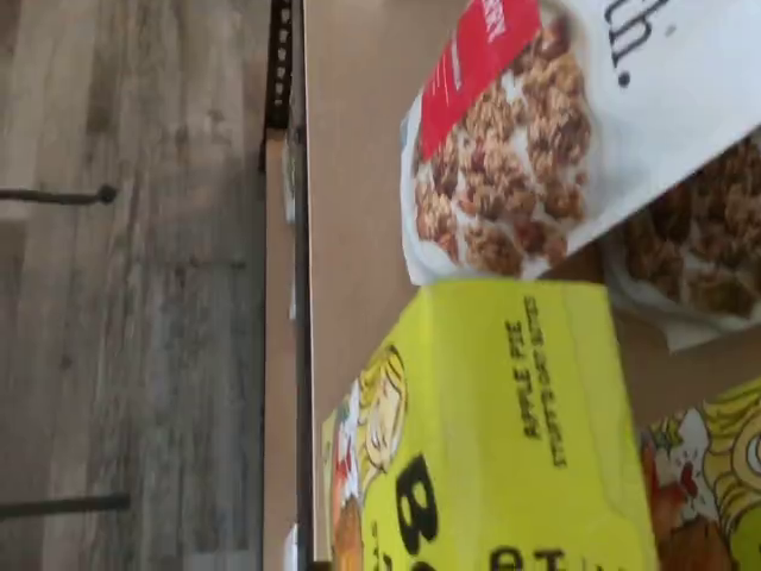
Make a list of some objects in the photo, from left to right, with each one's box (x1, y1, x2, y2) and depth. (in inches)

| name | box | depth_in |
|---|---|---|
| yellow snack box | [321, 280, 656, 571] | 6.3 |
| white granola bag | [401, 0, 761, 284] | 9.7 |
| white granola bag | [603, 131, 761, 350] | 12.3 |
| yellow snack box | [642, 379, 761, 571] | 10.2 |

